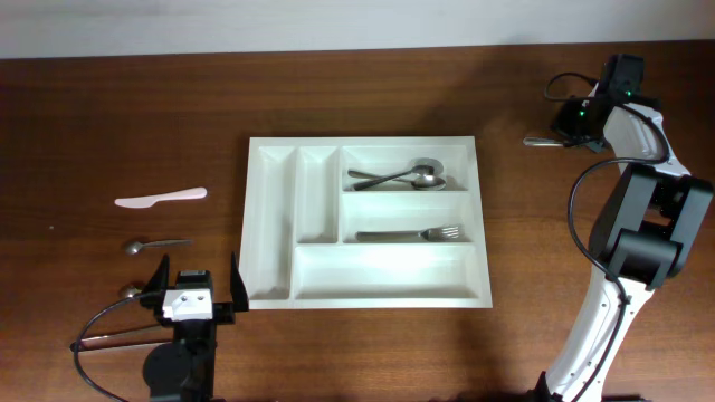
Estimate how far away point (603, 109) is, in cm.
76.2
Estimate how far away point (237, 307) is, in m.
0.753
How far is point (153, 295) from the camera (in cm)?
69.6
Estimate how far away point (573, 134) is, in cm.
92.8
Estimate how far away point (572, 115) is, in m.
0.927
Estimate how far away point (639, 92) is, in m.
0.800
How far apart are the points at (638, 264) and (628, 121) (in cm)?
21.2
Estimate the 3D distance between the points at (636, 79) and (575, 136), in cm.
15.3
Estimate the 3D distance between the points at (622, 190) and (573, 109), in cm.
37.6
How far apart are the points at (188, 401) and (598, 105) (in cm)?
69.8
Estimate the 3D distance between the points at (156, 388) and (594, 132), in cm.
75.8
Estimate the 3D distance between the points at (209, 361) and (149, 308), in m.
0.122
